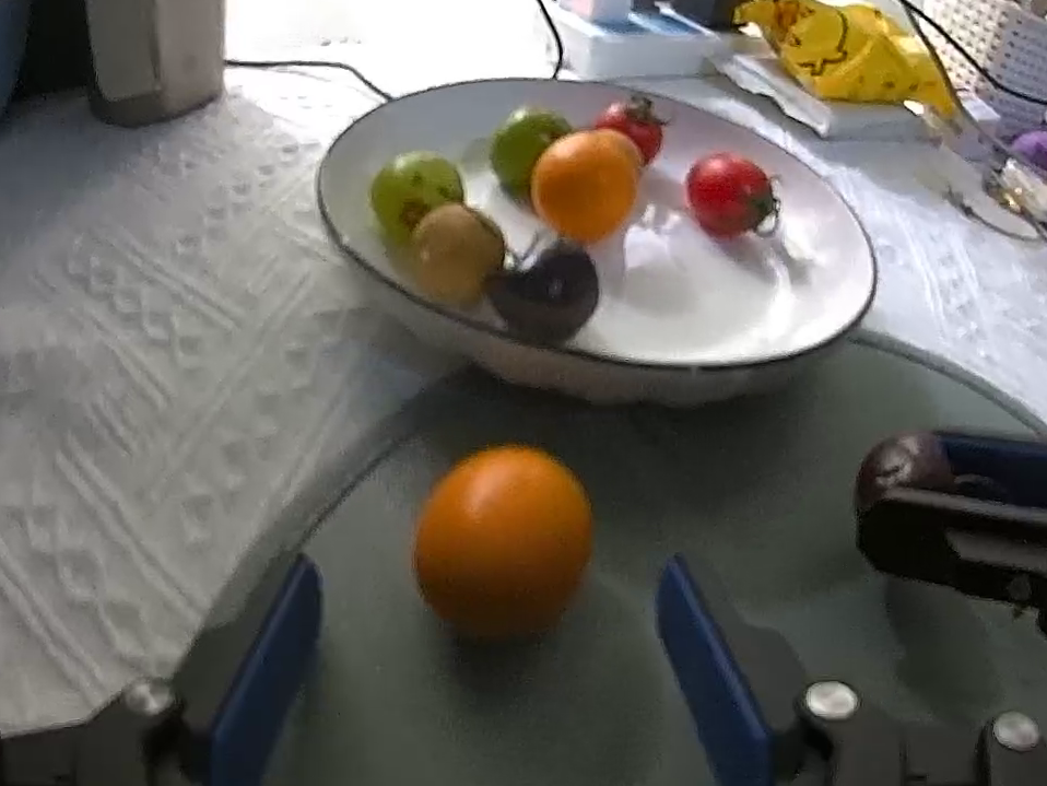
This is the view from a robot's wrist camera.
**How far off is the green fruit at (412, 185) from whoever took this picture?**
Around 18.6 centimeters.

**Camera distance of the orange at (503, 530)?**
Around 11.3 centimeters.

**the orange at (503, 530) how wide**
Around 3.2 centimeters.

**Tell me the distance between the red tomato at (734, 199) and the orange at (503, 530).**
Around 15.5 centimeters.

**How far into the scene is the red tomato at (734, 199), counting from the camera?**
Around 20.9 centimeters.

